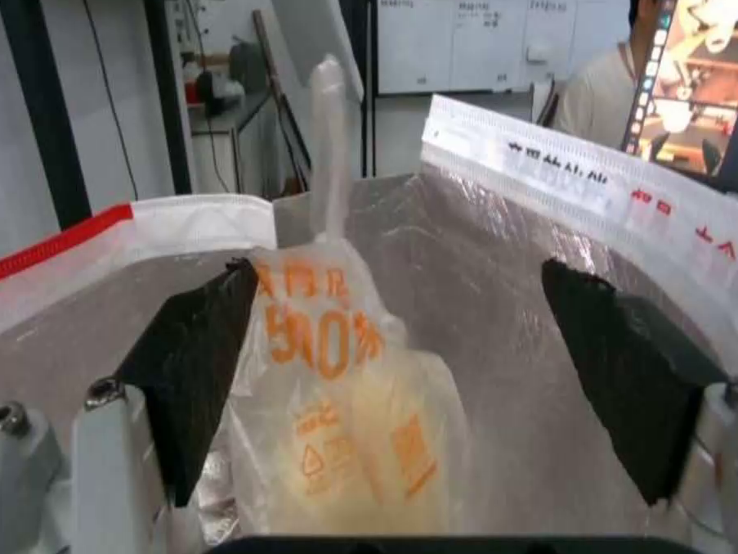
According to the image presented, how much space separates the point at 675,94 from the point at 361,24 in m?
1.056

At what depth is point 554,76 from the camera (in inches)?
100.04

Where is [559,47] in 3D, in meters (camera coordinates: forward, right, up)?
(2.487, 1.213, 1.098)

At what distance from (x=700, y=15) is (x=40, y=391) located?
126.8 centimetres

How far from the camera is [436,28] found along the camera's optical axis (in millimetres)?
2408

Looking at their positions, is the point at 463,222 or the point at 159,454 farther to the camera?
the point at 463,222

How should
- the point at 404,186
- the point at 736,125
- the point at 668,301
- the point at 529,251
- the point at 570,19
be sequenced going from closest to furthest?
1. the point at 668,301
2. the point at 529,251
3. the point at 404,186
4. the point at 736,125
5. the point at 570,19

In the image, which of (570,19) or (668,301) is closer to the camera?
(668,301)

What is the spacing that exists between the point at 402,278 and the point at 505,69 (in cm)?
257.0

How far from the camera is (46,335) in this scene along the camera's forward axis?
21.5 cm

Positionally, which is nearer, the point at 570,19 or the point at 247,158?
the point at 247,158

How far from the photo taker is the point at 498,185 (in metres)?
0.216

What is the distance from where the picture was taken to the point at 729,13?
86.5 centimetres

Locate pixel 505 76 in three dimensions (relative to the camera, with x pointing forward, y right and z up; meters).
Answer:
(2.512, 0.875, 0.964)

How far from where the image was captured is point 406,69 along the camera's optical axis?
247.5cm

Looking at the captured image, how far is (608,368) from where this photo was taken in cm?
10.3

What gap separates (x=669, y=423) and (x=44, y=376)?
0.911 ft

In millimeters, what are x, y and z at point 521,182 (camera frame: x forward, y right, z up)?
(206, 80, 37)

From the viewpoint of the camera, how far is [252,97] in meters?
2.179

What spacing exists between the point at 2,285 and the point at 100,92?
88.7 cm

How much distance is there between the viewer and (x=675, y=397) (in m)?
0.082

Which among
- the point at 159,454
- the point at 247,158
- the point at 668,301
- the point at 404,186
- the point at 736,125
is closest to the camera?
the point at 159,454

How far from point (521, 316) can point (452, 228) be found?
5.8 cm
